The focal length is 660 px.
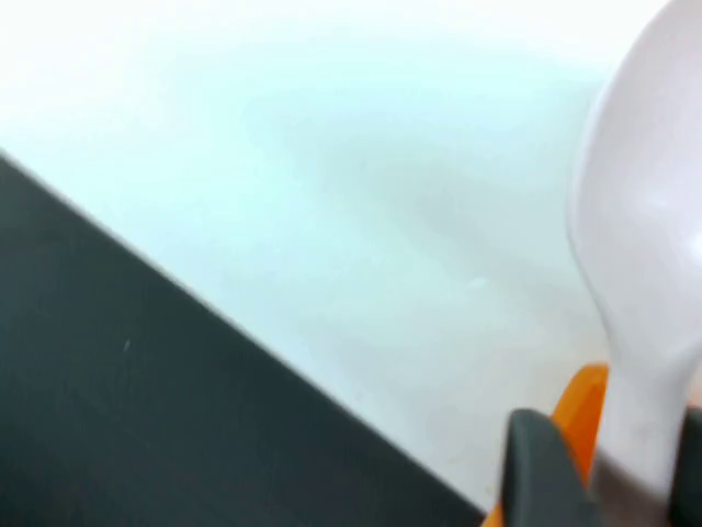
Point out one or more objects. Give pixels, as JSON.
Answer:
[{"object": "upright pale pink plastic spoon", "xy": [647, 253]}]

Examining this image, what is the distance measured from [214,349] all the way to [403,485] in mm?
118

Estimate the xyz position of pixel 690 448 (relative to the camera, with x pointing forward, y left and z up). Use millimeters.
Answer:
(114, -58, -29)

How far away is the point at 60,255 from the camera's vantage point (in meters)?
0.383

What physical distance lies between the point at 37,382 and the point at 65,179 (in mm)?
149

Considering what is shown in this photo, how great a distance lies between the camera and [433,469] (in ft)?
0.996

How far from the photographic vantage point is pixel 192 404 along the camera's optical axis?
320 mm

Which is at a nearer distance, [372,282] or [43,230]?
[372,282]

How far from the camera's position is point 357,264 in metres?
0.315

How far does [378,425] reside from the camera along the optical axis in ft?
1.043

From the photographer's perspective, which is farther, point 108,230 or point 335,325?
point 108,230

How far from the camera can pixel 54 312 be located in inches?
13.87

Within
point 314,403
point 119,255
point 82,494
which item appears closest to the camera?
point 82,494

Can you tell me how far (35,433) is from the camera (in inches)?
11.87

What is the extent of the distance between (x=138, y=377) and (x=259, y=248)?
0.087 m

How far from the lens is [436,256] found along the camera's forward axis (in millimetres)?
300

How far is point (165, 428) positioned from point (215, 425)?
0.075 feet

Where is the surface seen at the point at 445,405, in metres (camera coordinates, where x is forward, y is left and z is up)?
(0.307, -0.045, -0.059)
